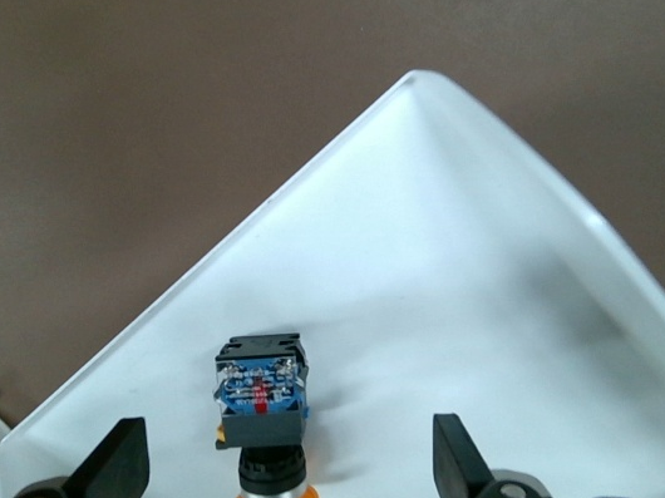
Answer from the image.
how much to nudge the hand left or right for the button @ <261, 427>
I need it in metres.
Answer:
left: 0.015
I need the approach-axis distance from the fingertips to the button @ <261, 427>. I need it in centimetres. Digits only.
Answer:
4.2
